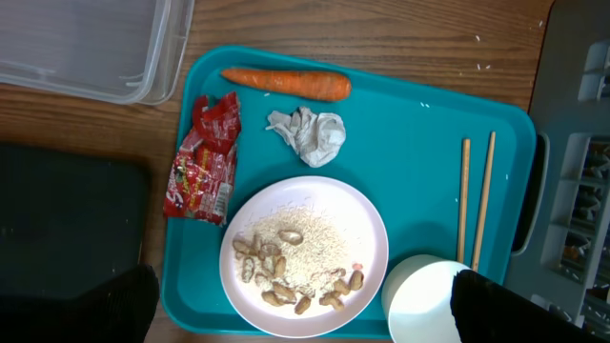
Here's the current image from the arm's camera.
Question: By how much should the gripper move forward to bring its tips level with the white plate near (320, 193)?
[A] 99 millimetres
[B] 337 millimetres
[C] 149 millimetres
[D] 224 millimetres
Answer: D

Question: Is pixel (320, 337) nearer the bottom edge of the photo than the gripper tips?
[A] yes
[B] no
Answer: A

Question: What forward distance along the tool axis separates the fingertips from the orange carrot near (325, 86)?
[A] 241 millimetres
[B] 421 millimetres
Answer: A

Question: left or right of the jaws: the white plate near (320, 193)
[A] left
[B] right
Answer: B

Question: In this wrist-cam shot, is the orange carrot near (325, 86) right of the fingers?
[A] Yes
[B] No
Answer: A

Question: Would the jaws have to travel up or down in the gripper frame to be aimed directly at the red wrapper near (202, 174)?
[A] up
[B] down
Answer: B

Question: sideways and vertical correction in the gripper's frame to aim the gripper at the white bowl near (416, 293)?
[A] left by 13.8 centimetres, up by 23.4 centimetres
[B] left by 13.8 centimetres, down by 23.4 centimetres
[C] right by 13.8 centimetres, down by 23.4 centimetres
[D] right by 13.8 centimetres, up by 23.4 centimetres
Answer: C

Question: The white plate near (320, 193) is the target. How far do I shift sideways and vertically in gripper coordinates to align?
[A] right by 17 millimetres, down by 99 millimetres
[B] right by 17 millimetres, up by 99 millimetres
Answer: A

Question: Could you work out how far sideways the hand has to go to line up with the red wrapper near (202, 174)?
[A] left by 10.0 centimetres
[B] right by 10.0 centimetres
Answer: A

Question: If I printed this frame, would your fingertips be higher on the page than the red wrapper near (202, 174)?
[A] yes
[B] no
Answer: B

